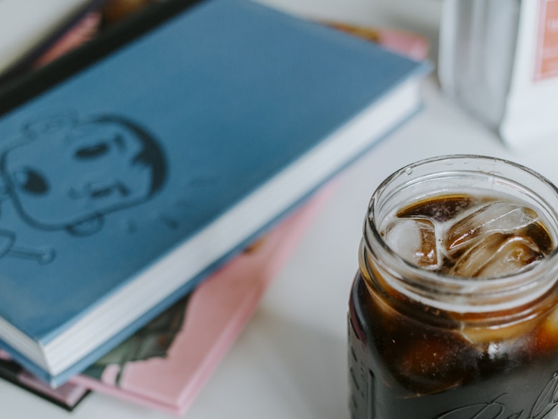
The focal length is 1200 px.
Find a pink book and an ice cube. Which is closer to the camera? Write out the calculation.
Pink book: pixel (199, 326), depth ≈ 52.8 cm
Ice cube: pixel (489, 223), depth ≈ 43.6 cm
Compare the depths: 43.6 < 52.8
Closer to the camera: ice cube
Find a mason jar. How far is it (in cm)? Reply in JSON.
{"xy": [462, 333], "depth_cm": 40.8}
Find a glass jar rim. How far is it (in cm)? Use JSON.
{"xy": [471, 286], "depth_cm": 39.4}
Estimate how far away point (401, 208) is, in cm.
45.3
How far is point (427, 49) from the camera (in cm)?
70.2
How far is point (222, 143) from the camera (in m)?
0.582
